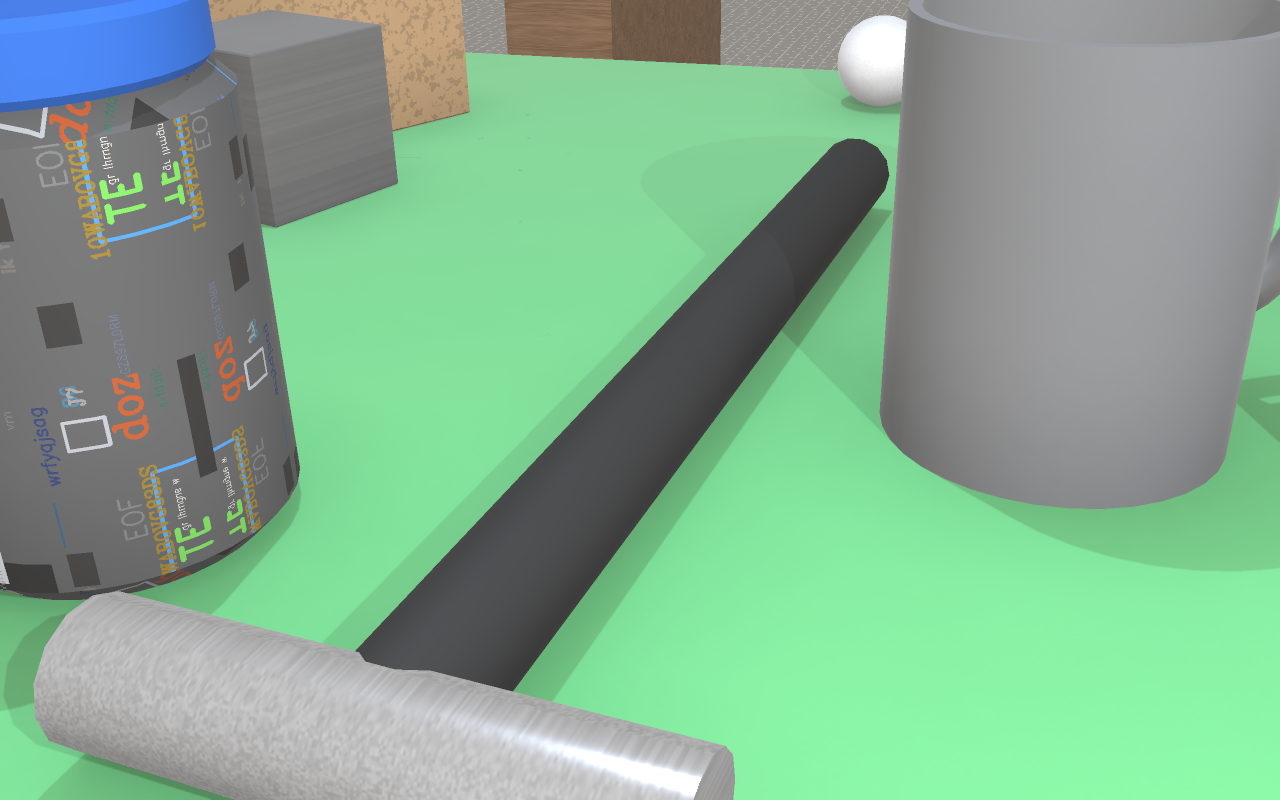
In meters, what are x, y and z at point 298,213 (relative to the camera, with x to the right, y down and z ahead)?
(-0.123, -0.067, 0.470)

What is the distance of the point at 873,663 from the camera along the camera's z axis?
0.240m

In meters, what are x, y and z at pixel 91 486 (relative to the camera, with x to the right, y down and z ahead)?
(-0.104, 0.016, 0.246)

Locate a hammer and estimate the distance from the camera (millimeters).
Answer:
(472,605), 217 millimeters

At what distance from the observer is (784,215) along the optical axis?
38.7 cm

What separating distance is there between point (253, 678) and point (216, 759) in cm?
1.3

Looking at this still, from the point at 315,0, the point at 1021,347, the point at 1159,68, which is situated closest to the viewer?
the point at 1159,68

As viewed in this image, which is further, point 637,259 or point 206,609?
point 637,259

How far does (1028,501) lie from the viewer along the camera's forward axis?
0.288 meters

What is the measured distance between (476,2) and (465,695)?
4.493m

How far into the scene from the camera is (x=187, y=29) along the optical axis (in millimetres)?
237

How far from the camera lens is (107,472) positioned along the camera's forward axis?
246mm

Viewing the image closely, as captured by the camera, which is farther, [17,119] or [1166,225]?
[1166,225]

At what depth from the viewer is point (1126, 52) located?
0.792 ft

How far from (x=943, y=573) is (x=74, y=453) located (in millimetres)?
170

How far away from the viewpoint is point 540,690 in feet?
0.770

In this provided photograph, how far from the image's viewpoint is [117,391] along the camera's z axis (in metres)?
0.241

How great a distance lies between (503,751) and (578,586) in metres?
0.059
